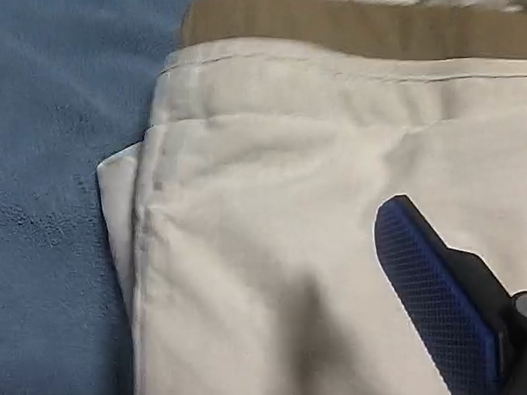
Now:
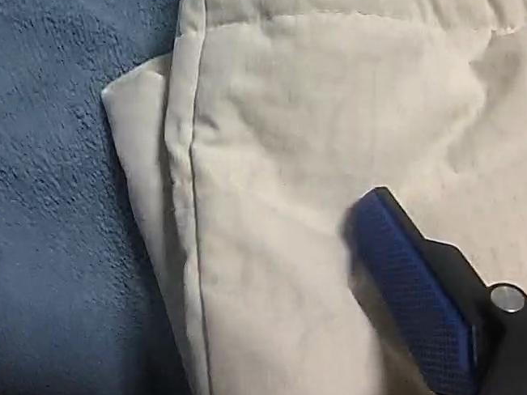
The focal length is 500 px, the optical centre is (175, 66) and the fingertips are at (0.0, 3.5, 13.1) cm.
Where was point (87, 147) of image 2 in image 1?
[85, 206]
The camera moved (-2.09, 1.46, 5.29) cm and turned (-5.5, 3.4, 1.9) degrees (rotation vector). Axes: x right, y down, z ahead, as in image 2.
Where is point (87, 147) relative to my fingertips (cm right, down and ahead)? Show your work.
Match in image 1: (85, 206)
Lens distortion: too large to triangulate
Depth by eye ≈ 13.8 cm
Right of the camera = (x − centre x) × depth / focal length = (87 − 175) × 13.8 / 500 = -2.4 cm
Down from the camera = (y − centre y) × depth / focal length = (147 − 66) × 13.8 / 500 = 2.2 cm
Offset = (right, down, depth) − fingertips = (-2.4, 2.2, 13.8) − (0.0, 3.5, 13.1) = (-2.4, -1.3, 0.7) cm
Between the fingers? maybe
